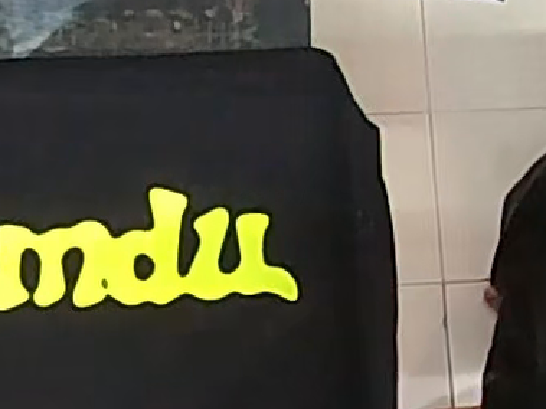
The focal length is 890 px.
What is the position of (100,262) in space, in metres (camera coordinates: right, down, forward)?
(-0.117, 0.040, 0.618)

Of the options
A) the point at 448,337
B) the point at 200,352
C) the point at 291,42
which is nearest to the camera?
the point at 200,352

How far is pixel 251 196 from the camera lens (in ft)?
2.053

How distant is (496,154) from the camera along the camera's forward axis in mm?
1520

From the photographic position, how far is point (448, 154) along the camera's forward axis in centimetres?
152.4

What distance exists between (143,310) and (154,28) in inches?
8.60

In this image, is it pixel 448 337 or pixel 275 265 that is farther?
pixel 448 337

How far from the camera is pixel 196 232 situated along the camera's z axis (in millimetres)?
621

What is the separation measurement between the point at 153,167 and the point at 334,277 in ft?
0.490

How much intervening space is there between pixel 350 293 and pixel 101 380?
17.7cm

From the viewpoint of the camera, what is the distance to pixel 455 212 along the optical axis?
150.9 centimetres

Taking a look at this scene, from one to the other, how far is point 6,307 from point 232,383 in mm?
160

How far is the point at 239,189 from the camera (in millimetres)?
626

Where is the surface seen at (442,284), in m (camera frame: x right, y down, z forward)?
(0.290, 0.136, 1.496)

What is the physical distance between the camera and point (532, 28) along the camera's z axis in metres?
1.656

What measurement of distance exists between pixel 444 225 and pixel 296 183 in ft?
3.016

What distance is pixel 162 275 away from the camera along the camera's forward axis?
612 mm

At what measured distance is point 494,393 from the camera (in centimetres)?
67.6

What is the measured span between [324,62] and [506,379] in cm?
27.3

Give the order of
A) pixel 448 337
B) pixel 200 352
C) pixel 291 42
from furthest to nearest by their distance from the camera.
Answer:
pixel 448 337, pixel 291 42, pixel 200 352

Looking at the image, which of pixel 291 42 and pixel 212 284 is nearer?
pixel 212 284

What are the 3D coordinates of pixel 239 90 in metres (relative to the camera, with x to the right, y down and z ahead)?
(-0.023, -0.083, 0.650)
